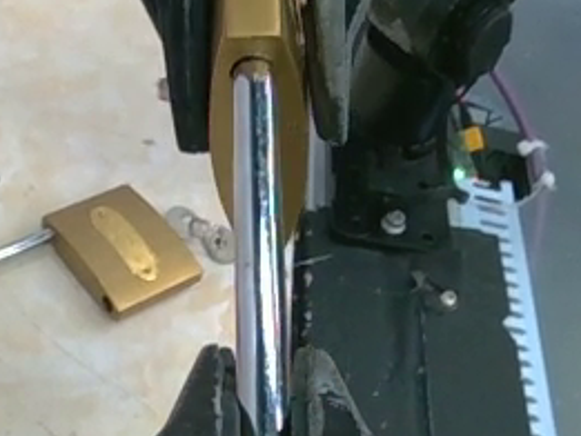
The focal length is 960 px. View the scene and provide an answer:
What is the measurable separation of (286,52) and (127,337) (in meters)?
0.321

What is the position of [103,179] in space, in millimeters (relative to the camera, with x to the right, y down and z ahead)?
(-99, -20, 510)

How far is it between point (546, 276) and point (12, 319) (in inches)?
11.48

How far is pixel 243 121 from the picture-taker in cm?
14.0

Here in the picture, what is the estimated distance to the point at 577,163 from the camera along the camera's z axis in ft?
2.040

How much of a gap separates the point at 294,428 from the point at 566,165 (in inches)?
21.32

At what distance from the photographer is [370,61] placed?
21.11 inches

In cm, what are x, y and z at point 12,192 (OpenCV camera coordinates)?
(-14.1, -1.3, 48.7)

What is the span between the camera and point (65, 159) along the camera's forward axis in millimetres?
512

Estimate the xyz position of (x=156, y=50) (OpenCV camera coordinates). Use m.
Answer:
(-0.082, -0.103, 0.592)

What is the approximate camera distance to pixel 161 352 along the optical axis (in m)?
0.447

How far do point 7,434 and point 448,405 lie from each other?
8.08 inches

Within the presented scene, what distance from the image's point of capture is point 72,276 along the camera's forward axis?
1.511 ft

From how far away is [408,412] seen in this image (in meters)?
0.458

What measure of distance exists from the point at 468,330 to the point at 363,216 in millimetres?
83

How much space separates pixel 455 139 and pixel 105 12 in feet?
0.761

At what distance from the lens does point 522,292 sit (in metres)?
0.529

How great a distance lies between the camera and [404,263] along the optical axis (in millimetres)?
520
